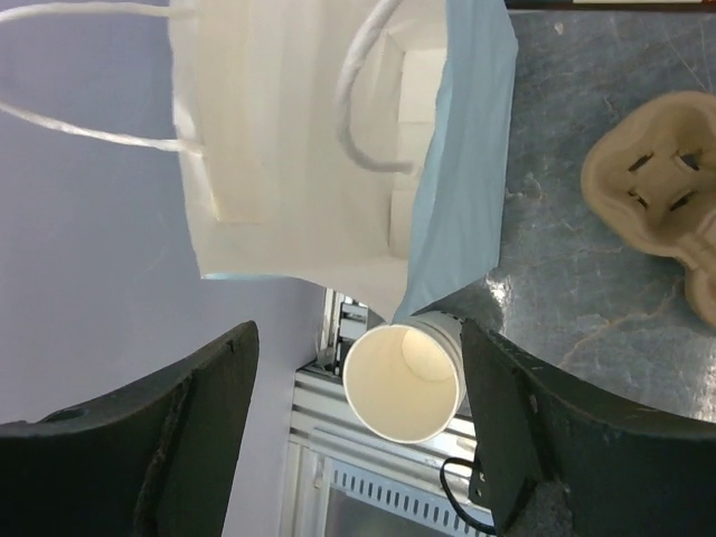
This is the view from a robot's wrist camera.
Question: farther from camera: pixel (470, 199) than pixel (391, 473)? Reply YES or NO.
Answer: NO.

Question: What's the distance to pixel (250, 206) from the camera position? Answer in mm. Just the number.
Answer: 260

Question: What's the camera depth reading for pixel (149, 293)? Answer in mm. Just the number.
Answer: 302

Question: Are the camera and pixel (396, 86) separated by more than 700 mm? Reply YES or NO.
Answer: NO.

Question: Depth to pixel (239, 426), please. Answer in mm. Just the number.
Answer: 121

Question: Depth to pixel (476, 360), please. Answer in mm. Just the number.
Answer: 126

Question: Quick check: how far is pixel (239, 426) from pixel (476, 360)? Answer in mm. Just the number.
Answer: 69

